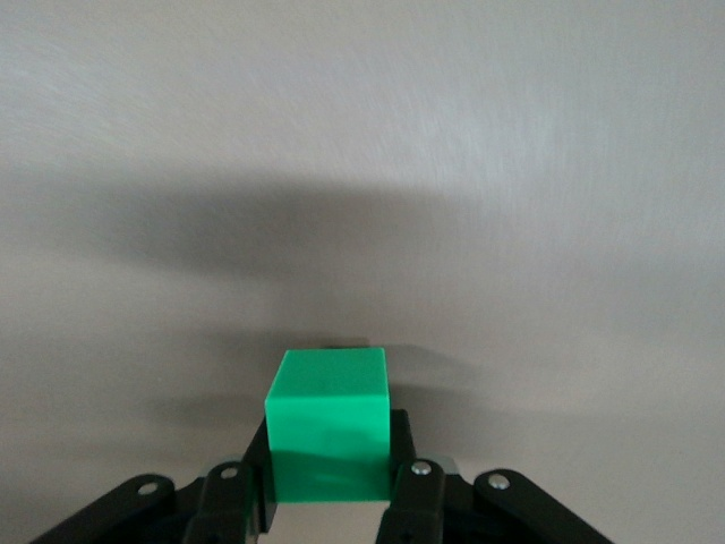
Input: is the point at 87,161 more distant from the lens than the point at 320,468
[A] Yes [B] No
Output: A
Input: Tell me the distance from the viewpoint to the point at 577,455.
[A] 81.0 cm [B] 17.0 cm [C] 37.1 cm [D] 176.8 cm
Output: B
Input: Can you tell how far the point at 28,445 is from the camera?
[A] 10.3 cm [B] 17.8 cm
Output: B
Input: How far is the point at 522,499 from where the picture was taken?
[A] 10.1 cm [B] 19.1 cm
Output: A
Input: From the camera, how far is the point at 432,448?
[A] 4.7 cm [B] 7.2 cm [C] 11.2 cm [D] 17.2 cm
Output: D
